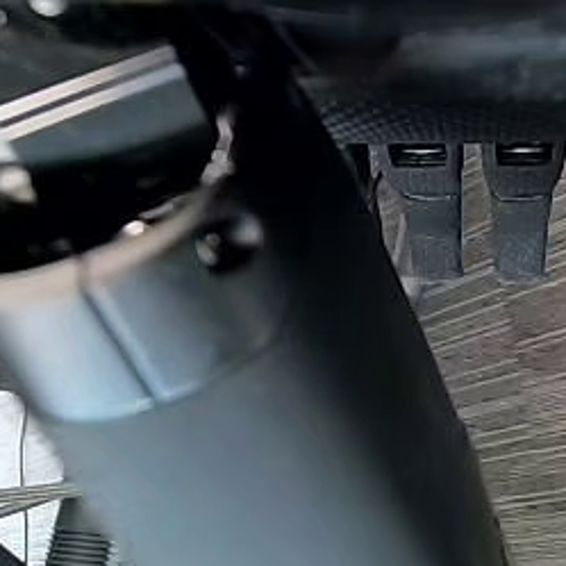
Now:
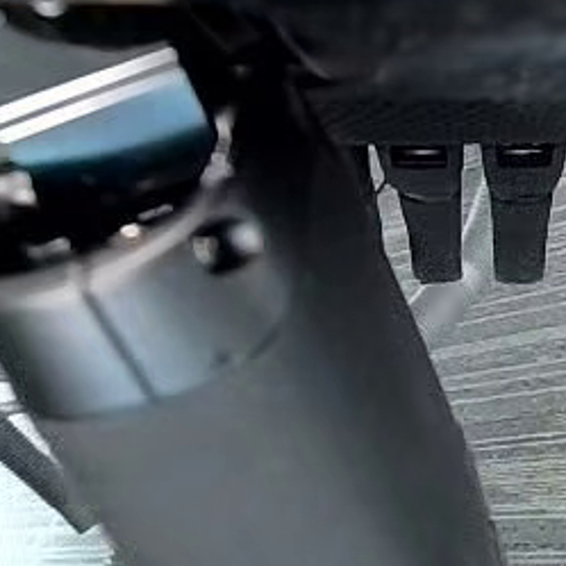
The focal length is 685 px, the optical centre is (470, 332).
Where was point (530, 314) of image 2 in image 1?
hidden
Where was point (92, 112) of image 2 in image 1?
moved
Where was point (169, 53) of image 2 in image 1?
on the gripper
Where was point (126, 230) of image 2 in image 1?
on the gripper
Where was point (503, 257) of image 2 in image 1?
on the gripper
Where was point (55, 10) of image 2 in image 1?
on the gripper
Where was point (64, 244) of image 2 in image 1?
on the gripper
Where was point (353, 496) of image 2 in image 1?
on the gripper
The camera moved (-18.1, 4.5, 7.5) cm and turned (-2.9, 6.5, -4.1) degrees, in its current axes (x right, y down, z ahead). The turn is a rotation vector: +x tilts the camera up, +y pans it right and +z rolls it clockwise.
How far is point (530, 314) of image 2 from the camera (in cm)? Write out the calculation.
Same point in image 1: hidden, so can't triangulate
Depth ~ 69.3 cm
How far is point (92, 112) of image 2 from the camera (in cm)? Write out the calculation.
Same point in image 1: it moved, so can't triangulate
Depth ~ 5.0 cm
